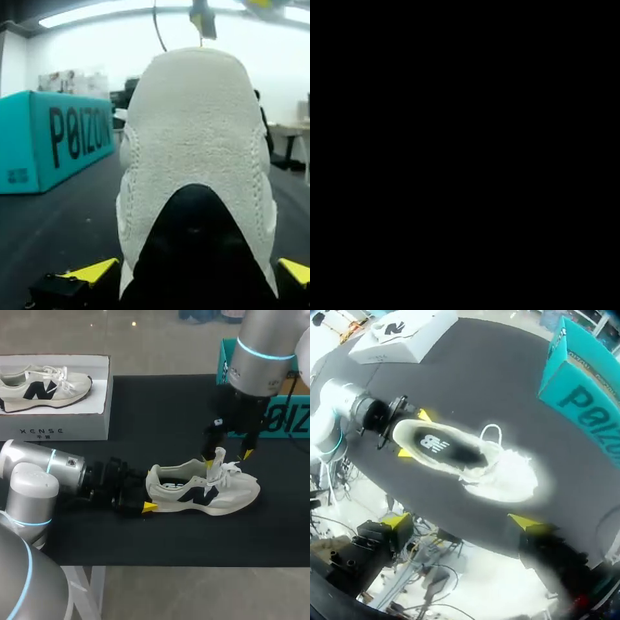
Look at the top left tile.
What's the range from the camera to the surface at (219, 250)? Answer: about 5.6 centimetres
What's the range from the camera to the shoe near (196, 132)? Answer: about 7.1 centimetres
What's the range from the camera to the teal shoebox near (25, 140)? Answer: about 30.8 centimetres
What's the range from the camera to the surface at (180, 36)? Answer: about 300.2 centimetres
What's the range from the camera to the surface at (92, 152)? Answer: about 53.7 centimetres
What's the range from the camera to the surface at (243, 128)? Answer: about 7.1 centimetres
